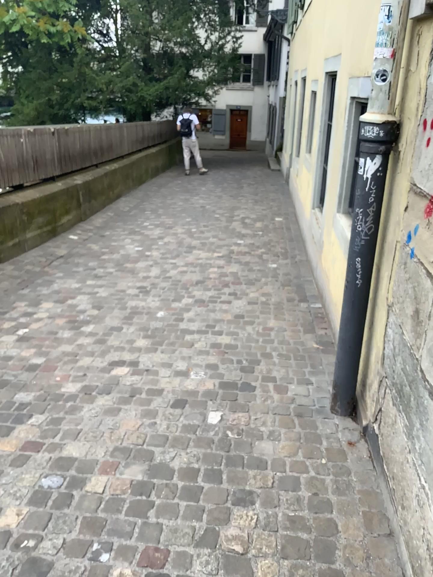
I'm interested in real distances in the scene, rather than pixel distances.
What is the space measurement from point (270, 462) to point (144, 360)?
3.69 feet

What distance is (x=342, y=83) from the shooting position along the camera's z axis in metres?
3.71

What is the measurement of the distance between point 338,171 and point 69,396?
2576mm

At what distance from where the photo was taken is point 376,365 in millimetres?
2148

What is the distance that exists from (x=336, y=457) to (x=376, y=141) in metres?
1.32

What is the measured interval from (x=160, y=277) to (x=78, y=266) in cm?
95

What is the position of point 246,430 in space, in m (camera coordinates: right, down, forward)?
(0.14, 0.69, 2.24)

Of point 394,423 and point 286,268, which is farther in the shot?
point 286,268

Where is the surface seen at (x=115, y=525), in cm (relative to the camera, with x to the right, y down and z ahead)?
(-36, 87, 172)

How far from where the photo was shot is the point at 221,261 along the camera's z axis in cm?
495

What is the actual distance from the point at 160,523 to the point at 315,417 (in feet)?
3.11

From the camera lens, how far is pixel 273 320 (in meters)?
3.48

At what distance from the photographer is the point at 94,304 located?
380 cm

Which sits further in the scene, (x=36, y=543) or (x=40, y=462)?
(x=40, y=462)

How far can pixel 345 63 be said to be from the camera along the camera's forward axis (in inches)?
143

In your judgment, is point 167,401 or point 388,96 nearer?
point 388,96

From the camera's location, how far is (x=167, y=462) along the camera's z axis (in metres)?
2.04

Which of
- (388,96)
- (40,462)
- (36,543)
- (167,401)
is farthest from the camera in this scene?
(167,401)

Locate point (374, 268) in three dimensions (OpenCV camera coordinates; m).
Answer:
(0.66, -0.06, 2.02)

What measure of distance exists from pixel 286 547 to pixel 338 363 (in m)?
1.06

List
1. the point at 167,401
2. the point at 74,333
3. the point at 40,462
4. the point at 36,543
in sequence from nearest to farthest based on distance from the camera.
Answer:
the point at 36,543 → the point at 40,462 → the point at 167,401 → the point at 74,333

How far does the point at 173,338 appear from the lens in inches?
127

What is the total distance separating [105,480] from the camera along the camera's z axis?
194 cm
